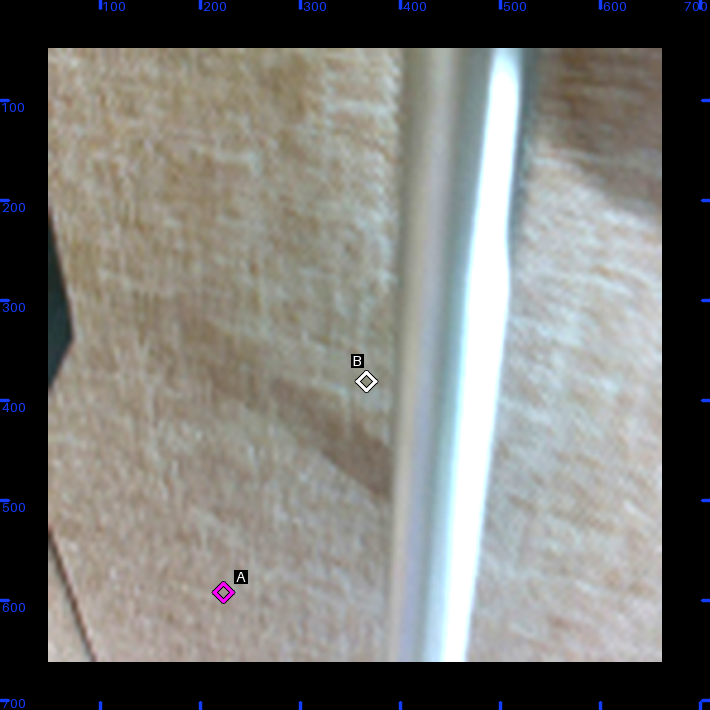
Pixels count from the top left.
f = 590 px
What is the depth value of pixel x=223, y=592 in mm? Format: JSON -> {"result_mm": 153}
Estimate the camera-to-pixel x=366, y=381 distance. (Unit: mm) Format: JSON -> {"result_mm": 109}
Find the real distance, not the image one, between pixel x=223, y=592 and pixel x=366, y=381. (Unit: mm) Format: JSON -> {"result_mm": 70}
